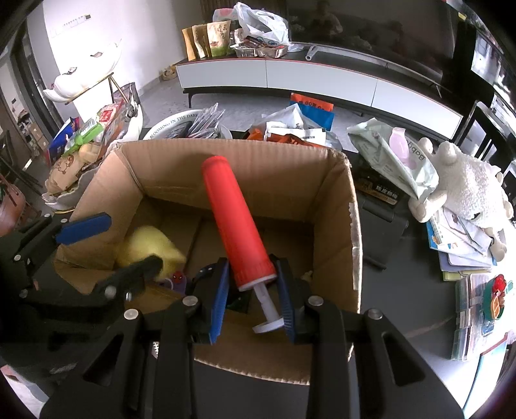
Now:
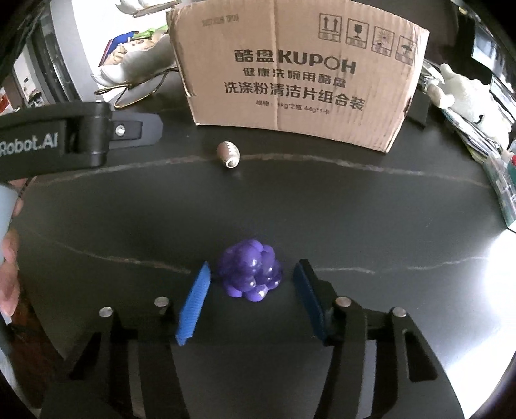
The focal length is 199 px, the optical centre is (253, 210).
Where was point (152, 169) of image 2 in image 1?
hidden
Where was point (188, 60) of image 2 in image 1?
hidden
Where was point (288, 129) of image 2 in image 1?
hidden
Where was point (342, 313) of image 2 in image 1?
on the gripper
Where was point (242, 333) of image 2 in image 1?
out of view
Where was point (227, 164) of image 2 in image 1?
hidden
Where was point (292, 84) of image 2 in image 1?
hidden
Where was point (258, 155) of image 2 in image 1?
hidden
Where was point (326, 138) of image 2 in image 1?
hidden
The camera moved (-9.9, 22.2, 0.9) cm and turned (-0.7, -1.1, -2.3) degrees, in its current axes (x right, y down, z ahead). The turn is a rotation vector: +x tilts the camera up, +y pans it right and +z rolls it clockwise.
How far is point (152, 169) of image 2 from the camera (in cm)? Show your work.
In image 1: hidden, so can't triangulate
Depth ≈ 19.4 cm
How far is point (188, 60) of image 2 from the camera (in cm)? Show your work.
In image 1: hidden, so can't triangulate
Depth ≈ 14.6 cm
